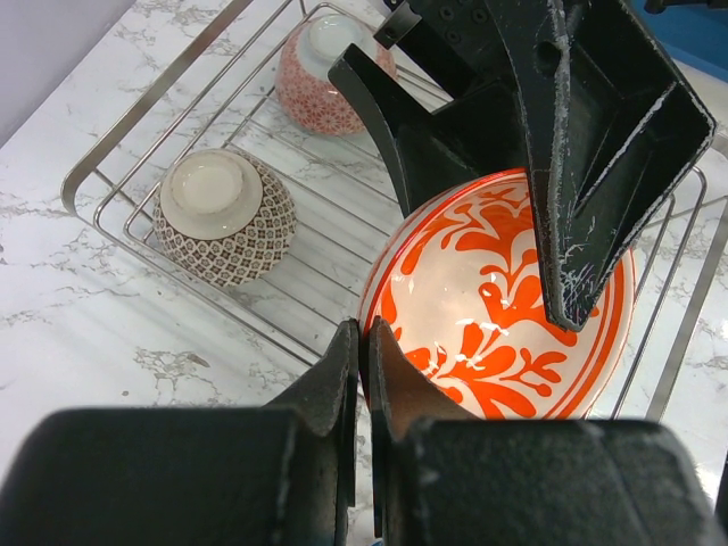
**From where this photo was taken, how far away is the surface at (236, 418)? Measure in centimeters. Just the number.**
3.4

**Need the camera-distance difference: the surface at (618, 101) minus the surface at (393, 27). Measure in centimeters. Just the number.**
-3.9

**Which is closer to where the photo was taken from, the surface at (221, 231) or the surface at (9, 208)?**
surface at (221, 231)

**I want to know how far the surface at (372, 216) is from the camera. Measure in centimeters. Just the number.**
41.7

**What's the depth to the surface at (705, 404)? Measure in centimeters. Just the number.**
38.7

